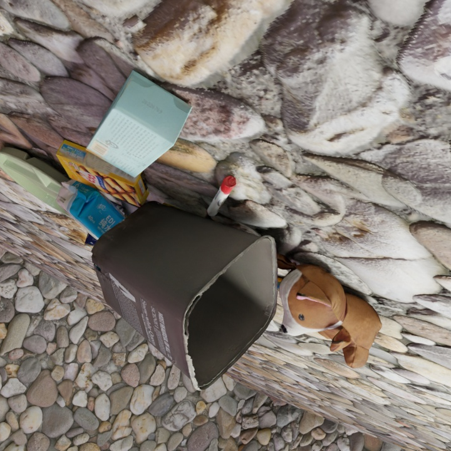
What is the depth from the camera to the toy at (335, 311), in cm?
89.1
